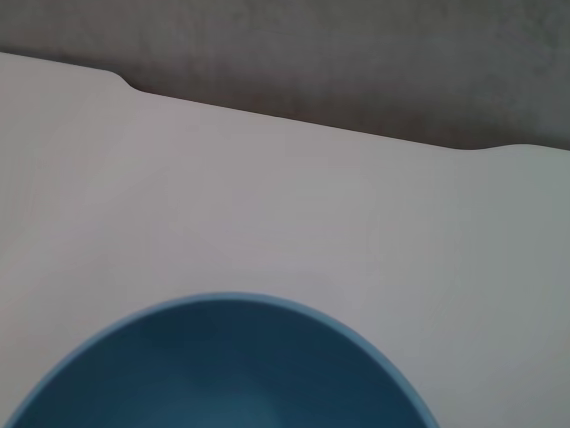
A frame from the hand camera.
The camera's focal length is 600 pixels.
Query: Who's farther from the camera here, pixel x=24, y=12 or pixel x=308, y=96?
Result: Pixel x=24, y=12
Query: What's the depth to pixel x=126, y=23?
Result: 59.5 centimetres
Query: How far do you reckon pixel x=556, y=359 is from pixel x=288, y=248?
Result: 17.7 centimetres
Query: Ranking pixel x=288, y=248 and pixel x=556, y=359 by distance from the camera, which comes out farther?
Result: Pixel x=288, y=248
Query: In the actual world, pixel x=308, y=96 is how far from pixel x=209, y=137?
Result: 10.2 centimetres
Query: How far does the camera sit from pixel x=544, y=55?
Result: 44.8 centimetres
